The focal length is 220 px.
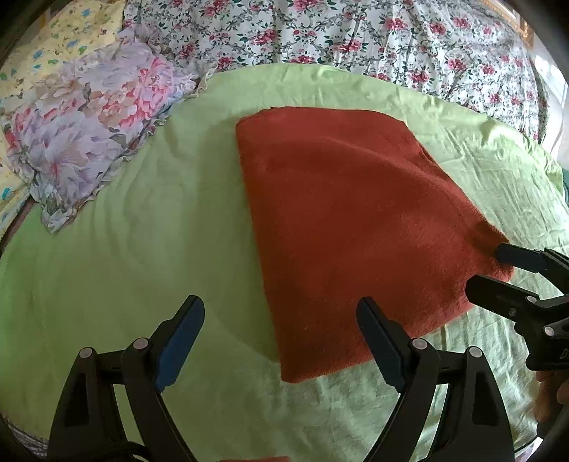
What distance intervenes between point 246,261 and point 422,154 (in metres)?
0.243

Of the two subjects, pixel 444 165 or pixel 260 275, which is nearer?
pixel 260 275

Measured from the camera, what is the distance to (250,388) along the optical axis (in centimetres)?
13.2

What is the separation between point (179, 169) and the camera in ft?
0.830

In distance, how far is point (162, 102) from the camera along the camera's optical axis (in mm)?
303

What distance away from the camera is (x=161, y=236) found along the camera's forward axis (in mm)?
202

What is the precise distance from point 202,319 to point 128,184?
0.252m

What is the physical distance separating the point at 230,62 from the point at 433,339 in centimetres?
56.6

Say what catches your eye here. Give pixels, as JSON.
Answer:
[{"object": "flowered pillow", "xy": [89, 132]}]

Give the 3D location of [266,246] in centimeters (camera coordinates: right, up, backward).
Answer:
(-1.1, -0.5, -16.3)

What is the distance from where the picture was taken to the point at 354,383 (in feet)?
0.429

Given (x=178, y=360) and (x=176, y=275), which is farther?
(x=176, y=275)

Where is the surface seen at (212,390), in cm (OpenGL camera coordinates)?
(-5.1, -11.4, -13.0)

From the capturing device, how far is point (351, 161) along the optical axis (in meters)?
0.197

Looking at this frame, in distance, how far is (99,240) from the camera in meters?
0.201

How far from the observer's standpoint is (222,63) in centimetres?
35.4

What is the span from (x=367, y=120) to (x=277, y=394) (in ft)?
1.030
